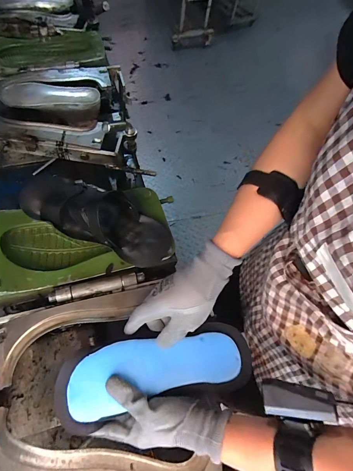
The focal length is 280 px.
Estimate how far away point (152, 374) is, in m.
0.387
